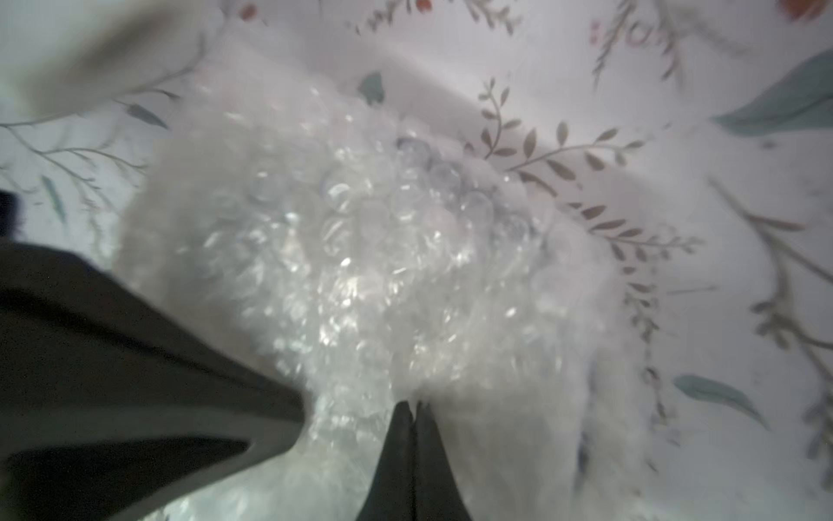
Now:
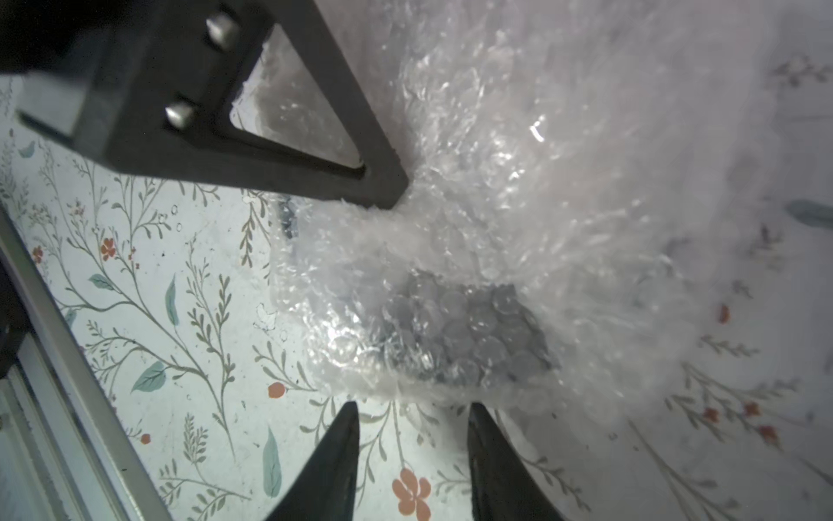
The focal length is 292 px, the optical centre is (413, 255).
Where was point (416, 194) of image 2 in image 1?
[318, 427]
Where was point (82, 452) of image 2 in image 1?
out of view
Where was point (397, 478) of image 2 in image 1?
out of view
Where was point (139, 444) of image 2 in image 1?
out of view
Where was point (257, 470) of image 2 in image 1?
out of view
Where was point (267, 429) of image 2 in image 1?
out of view
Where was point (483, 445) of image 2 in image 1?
on the gripper
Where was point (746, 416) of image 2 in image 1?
out of view
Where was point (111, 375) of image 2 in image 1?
out of view
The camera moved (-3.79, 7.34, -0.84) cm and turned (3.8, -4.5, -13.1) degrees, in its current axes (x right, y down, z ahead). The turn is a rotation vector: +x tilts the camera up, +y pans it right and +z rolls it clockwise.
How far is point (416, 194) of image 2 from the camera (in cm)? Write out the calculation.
Same point in image 1: (318, 427)
Lens distortion: small, but non-square pixels can throw off triangulation
Depth by eye ≈ 10.6 cm
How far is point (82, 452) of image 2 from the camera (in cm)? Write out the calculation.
Same point in image 1: out of view, so can't triangulate
Depth by eye ≈ 19.5 cm
